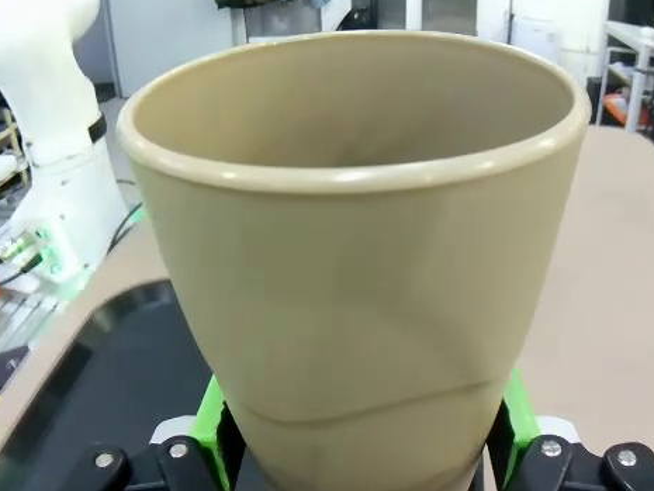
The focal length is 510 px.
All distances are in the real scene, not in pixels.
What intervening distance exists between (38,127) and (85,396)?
385mm

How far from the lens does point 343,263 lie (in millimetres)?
66

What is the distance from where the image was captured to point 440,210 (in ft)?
0.205

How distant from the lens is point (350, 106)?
4.82 inches

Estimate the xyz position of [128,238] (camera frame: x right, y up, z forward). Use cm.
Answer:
(-18.4, 0.6, 45.1)

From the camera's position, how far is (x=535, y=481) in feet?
0.283

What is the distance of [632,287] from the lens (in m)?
0.348

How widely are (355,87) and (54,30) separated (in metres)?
0.509

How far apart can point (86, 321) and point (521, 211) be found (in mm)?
334

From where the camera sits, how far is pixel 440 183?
0.199ft

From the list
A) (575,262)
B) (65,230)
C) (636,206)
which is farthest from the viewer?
(65,230)

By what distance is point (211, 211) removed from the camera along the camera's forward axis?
0.066m

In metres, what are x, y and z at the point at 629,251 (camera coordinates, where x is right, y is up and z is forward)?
(0.259, -0.005, 0.386)

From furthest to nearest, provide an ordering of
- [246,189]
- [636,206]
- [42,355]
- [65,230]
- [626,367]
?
[65,230]
[636,206]
[42,355]
[626,367]
[246,189]

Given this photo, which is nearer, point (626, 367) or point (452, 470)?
point (452, 470)

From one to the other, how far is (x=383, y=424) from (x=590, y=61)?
13.847 feet

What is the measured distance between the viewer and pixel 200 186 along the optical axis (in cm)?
6.4

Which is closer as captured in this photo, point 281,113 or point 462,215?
point 462,215

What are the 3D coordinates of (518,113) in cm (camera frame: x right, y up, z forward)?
(3.9, 2.7, 9.7)

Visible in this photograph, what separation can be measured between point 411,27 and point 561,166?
391.5 centimetres

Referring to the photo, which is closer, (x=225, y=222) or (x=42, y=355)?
(x=225, y=222)

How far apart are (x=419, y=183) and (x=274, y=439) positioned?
0.063 m

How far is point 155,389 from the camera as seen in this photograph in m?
0.297
